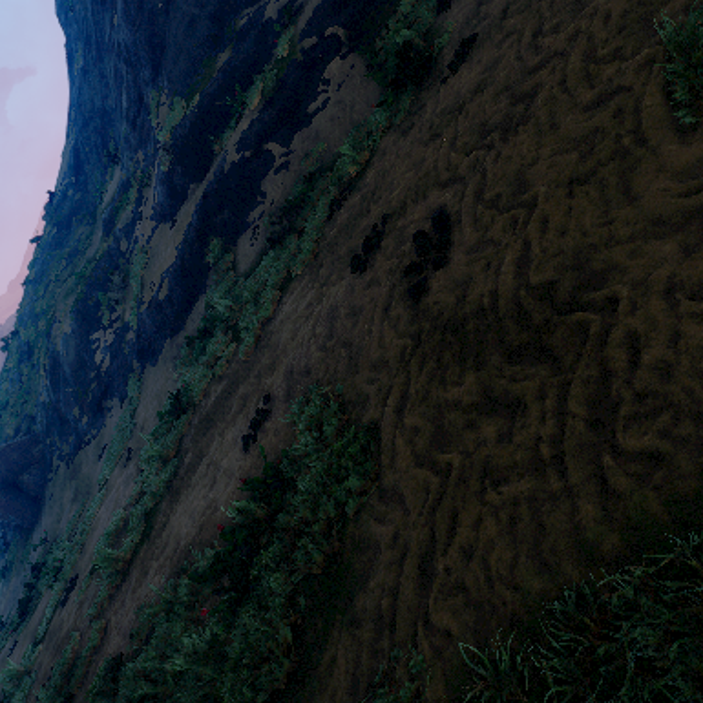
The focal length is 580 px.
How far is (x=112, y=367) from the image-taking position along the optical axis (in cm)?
2260

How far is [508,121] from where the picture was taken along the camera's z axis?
4989 mm

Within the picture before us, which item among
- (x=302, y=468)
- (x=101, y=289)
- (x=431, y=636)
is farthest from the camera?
(x=101, y=289)

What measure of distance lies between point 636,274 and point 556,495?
1167 millimetres

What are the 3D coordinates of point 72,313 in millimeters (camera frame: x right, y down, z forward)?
(-11366, -1784, 25971)

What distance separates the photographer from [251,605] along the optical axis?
16.6 ft

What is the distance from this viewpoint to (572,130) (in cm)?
391

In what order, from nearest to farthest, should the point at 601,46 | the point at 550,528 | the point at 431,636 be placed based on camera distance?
1. the point at 550,528
2. the point at 431,636
3. the point at 601,46

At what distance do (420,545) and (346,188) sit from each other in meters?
6.94

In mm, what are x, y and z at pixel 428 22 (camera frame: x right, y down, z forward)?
(1319, -5704, 9411)

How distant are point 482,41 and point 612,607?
21.5 feet

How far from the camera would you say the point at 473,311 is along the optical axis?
4.11 metres

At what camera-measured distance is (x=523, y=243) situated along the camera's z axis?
391cm

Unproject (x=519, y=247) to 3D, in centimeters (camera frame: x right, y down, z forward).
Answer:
(118, -73, 392)

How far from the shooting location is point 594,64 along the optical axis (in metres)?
4.02

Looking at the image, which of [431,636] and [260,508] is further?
[260,508]

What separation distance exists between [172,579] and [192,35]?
657 inches

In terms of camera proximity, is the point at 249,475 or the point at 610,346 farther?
the point at 249,475

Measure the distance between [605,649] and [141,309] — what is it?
61.2 feet

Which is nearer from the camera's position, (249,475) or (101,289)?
(249,475)

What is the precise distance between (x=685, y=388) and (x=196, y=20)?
777 inches

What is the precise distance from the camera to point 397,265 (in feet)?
19.1

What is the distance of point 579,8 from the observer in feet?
15.4
